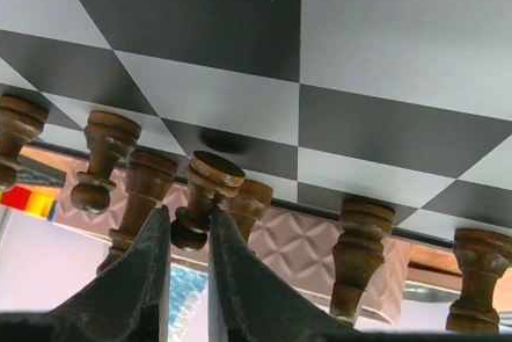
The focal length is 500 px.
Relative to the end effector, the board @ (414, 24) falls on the right.
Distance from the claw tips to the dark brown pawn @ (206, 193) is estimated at 15 mm.
